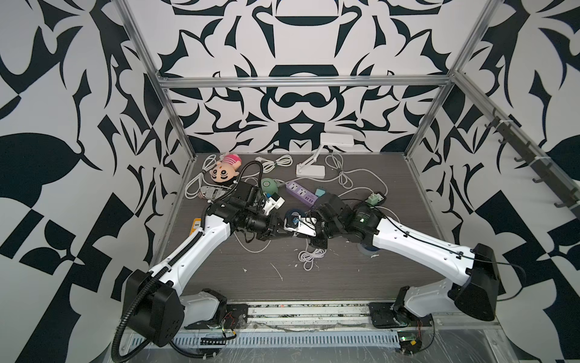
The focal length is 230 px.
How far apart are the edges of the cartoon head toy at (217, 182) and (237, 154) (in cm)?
17.4
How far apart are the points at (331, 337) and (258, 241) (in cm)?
40.8
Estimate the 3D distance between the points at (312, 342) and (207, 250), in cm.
48.0
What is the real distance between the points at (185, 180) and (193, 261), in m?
0.810
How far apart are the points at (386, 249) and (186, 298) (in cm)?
48.9
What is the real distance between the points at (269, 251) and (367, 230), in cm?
49.2
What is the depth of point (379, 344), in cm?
70.9
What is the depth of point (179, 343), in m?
0.710
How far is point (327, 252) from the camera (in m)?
0.872
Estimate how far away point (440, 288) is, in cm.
53.5
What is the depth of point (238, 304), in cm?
77.0
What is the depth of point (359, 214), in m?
0.547
